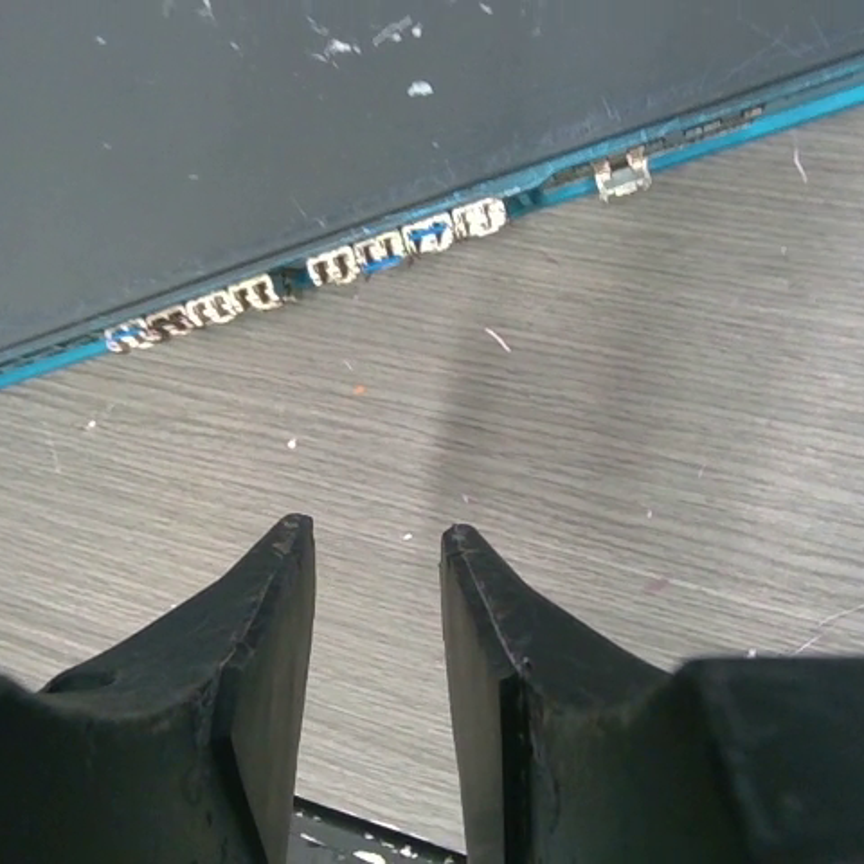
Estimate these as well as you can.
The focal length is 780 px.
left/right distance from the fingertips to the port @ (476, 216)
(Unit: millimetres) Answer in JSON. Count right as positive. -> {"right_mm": 26}
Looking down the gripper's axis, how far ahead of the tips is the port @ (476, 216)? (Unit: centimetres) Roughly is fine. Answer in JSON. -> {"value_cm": 9}
